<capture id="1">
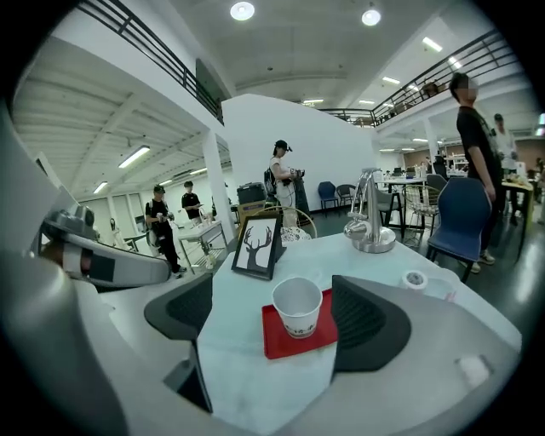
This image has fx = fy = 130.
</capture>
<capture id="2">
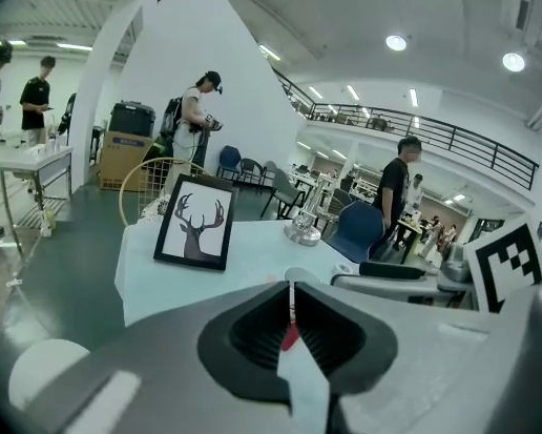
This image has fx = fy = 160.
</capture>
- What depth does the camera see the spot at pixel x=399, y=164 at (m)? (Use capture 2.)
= 1.19
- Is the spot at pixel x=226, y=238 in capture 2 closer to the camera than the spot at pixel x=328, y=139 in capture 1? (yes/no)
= yes
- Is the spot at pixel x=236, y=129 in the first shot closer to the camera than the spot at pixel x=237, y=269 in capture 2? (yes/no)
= no
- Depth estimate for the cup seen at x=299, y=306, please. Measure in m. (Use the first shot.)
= 0.20
